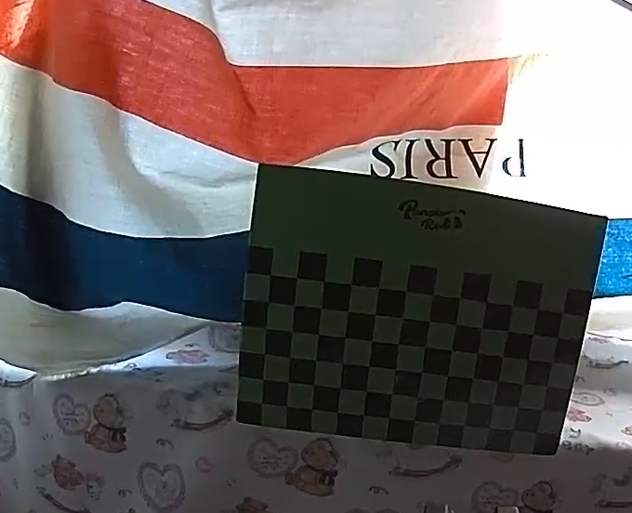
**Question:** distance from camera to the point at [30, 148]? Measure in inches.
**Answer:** 13.3

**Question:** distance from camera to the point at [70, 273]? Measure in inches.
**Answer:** 13.6

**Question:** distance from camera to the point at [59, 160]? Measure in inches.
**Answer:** 12.8

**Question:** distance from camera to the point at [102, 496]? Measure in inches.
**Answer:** 13.0

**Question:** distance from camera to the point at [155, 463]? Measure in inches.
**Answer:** 12.7

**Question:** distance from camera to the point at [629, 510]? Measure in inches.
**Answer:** 11.5

